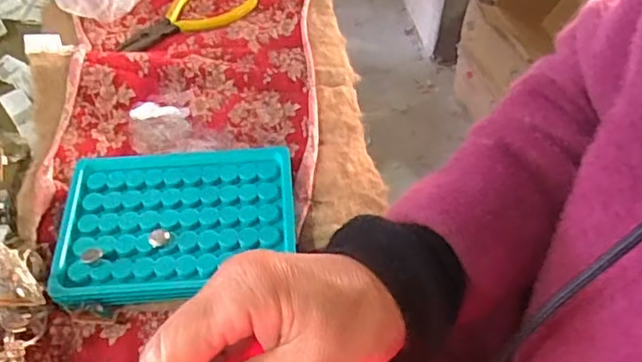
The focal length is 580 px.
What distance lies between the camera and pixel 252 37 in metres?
0.469

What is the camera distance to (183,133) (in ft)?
1.343

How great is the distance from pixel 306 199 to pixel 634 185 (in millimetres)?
185

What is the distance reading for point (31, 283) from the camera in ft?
0.985

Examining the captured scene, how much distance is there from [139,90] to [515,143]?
0.863 ft

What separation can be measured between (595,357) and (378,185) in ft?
0.541

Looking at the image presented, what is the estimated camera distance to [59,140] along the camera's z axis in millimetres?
395

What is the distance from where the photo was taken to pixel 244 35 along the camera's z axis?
471 mm

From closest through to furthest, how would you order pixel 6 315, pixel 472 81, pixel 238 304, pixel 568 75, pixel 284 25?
pixel 238 304 < pixel 6 315 < pixel 568 75 < pixel 284 25 < pixel 472 81

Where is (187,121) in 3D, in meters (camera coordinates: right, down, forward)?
(-0.094, -0.042, 0.416)

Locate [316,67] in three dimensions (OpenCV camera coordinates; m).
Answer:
(-0.003, -0.086, 0.448)

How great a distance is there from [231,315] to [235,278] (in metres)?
0.015

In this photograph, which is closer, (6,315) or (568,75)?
(6,315)

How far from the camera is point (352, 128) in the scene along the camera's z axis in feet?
1.360

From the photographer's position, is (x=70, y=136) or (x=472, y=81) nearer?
(x=70, y=136)

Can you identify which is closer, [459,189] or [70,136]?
[459,189]

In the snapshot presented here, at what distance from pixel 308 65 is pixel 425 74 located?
3.562 feet

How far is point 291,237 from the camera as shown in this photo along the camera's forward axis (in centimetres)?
33.9

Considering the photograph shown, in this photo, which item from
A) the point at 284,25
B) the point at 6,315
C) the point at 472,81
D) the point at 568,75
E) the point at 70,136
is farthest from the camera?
the point at 472,81

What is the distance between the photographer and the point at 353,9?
162.4cm

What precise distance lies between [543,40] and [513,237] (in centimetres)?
93.4

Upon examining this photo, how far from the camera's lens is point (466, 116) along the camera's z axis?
1360mm

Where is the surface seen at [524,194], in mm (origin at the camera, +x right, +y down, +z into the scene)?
(108, 7, 307)
